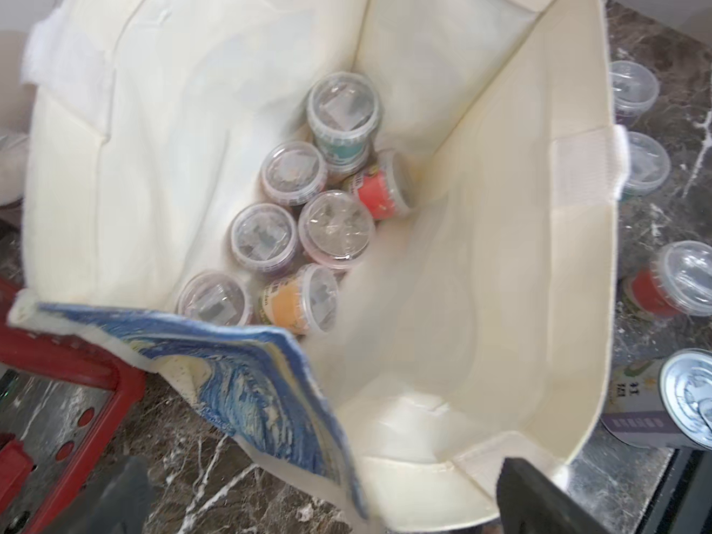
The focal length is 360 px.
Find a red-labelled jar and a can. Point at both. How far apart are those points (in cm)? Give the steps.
Red-labelled jar: at (686, 282), depth ≈ 34.6 cm
Can: at (682, 401), depth ≈ 29.2 cm
Difference in the image plane ≈ 10.5 cm
Depth difference = 34.6 - 29.2 = 5.4 cm
Distance = √(difference in the image plane² + depth difference²) = √(10.5² + 5.4²) = 11.8 cm
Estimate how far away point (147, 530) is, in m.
0.337
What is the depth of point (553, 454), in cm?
16.5
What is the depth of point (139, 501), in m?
0.090
